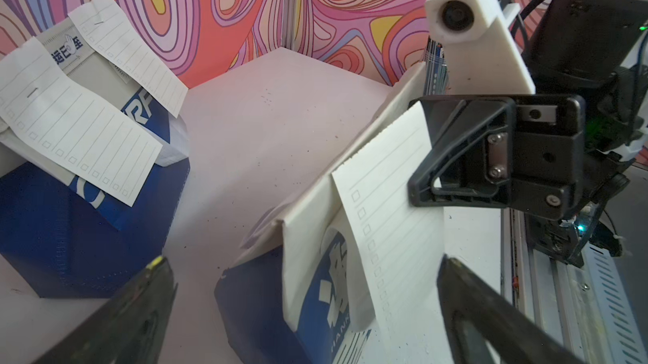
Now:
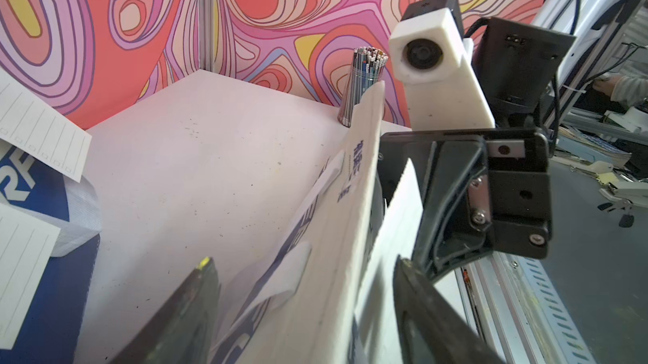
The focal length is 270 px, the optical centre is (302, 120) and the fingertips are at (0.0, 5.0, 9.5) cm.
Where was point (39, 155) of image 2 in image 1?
[154, 95]
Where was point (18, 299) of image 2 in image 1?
[136, 180]
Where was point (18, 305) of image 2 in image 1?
[136, 183]
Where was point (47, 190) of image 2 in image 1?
[158, 121]
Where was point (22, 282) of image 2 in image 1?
[138, 172]
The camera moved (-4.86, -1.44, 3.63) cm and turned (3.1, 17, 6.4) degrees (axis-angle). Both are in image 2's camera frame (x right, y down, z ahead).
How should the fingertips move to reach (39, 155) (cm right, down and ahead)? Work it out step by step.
In image 1: (154, 95)
Lens distortion: small, but non-square pixels can throw off triangulation
Estimated depth ~ 21.4 cm
Right of the camera ~ -21.0 cm
Down from the camera ~ 2.6 cm
From the fingertips = (right, down, depth) - fingertips = (-21.0, 2.6, 21.4) - (0.0, 5.0, 9.5) = (-21.0, -2.4, 11.9) cm
Is that point where the fingertips would close? no
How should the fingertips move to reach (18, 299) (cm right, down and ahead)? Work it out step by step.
In image 1: (136, 180)
Lens distortion: small, but non-square pixels can throw off triangulation
Estimated depth ~ 16.5 cm
Right of the camera ~ -17.5 cm
Down from the camera ~ 10.3 cm
From the fingertips = (right, down, depth) - fingertips = (-17.5, 10.3, 16.5) - (0.0, 5.0, 9.5) = (-17.5, 5.3, 7.0) cm
Is that point where the fingertips would close? no
